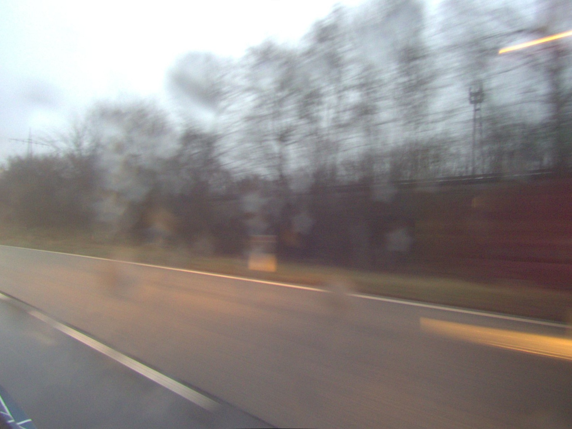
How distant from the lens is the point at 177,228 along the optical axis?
20.5m

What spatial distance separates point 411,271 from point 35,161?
34.3 metres

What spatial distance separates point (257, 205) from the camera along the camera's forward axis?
15.7 meters

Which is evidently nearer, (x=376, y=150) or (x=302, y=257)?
(x=376, y=150)

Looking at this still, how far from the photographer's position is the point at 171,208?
22217 mm

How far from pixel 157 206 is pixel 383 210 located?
13.0m

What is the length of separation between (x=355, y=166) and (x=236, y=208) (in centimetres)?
616

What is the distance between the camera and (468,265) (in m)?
10.7

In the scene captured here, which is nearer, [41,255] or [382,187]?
[382,187]

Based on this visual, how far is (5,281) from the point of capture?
8.67 meters

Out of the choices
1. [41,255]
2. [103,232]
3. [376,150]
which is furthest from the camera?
[103,232]

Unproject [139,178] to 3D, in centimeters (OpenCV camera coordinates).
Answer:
(-890, -210, 2146)

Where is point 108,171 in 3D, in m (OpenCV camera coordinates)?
(-11.91, -2.81, 23.68)

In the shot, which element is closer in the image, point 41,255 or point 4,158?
point 41,255

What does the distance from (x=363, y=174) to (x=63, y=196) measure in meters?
26.3

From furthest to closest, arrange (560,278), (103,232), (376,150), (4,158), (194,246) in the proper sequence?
(4,158) → (103,232) → (194,246) → (376,150) → (560,278)

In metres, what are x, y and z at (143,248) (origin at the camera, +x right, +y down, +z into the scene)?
(-7.21, 1.70, 17.88)

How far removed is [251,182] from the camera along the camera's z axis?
642 inches

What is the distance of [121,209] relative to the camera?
89.2ft

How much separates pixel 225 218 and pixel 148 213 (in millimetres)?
8584

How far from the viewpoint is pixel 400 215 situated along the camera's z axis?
39.8ft

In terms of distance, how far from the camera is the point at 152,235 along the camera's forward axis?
65.3 feet

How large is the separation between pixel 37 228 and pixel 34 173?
4704 mm
